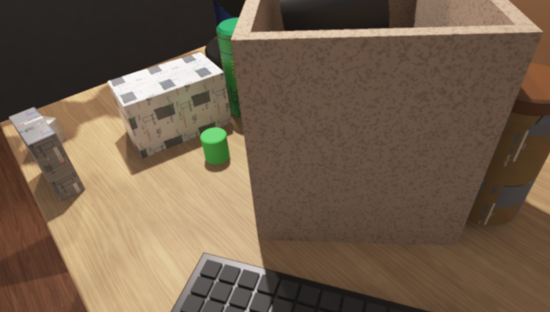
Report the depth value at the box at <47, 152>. 428 millimeters
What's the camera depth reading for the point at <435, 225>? 371 millimeters
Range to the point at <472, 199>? 345 millimeters
